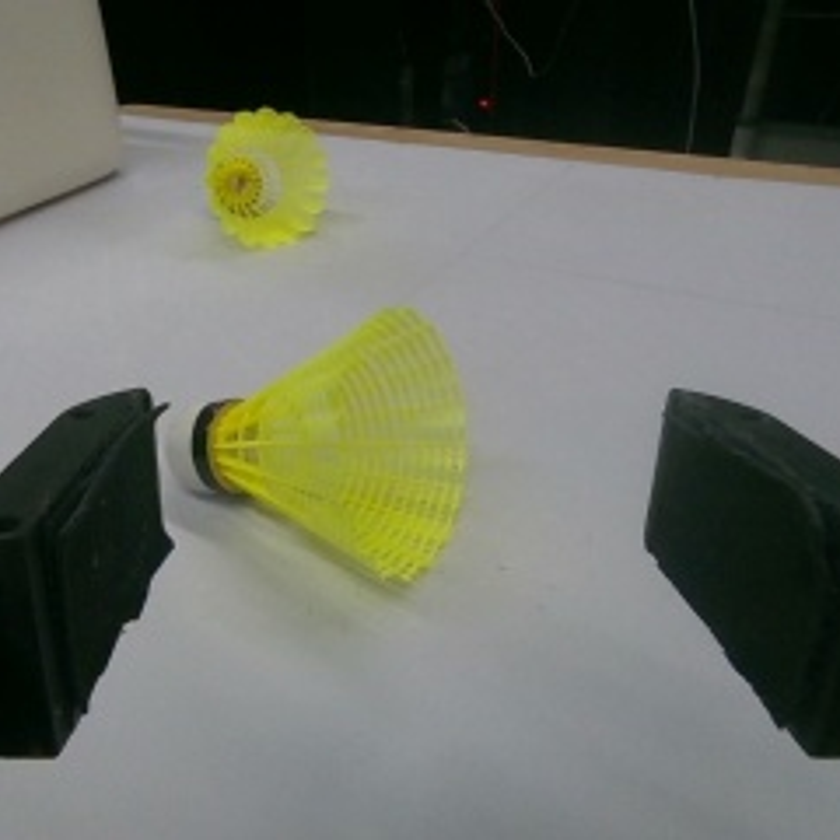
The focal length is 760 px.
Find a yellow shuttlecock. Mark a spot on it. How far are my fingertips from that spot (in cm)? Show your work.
Where the fingertips would meet: pixel (405, 463), depth ≈ 11.2 cm
Yellow shuttlecock: pixel (337, 446), depth ≈ 19.3 cm
Ahead = object depth - fingertip depth = 19.3 - 11.2 = 8.1 cm
Right of the fingertips ≈ -1.1 cm
Down from the fingertips ≈ 0.0 cm
Total distance = √(ahead² + right² + down²) = √(8.1² + (-1.1)² + 0.0²) = 8.2 cm
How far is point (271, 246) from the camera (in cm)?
37.6
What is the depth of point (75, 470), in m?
0.077
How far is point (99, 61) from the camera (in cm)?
44.5
